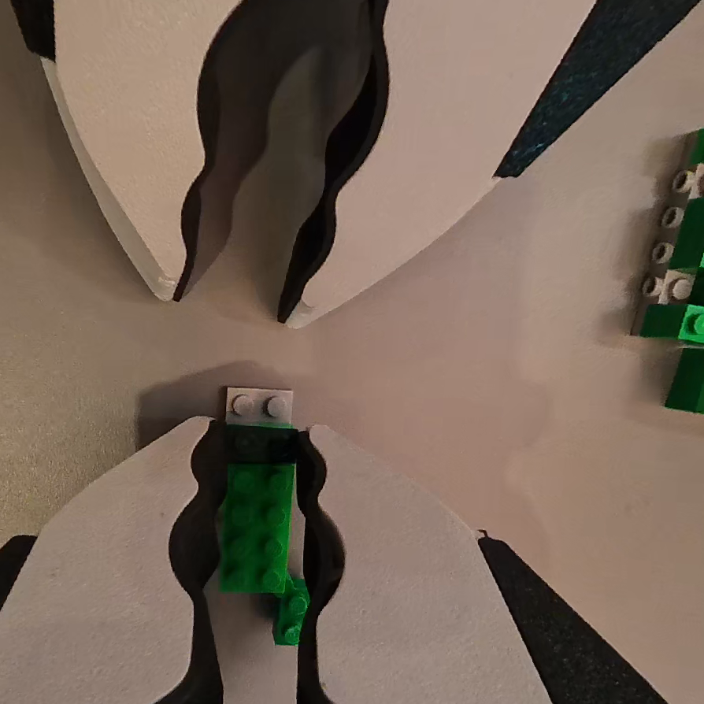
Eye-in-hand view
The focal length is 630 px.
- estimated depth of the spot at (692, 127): 17.9 centimeters
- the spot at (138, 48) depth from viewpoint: 9.6 centimeters
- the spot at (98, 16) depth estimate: 9.2 centimeters
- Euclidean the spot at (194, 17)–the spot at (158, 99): 1.3 centimeters
